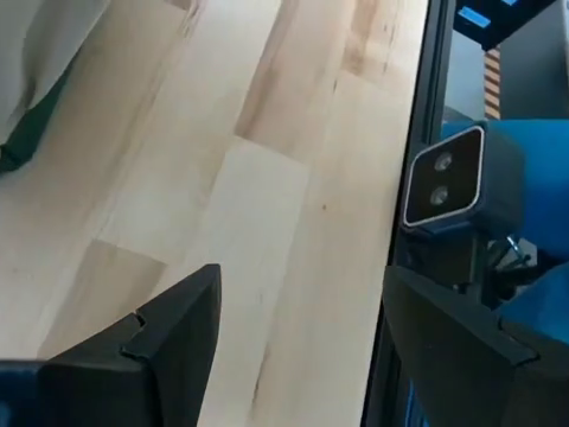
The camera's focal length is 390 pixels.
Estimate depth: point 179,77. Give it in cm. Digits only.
18.9
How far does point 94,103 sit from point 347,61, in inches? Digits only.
5.7
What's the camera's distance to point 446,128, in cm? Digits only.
24.9
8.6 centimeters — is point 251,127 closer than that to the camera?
No
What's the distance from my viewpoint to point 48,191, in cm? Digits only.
15.2
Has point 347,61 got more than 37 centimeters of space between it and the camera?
No
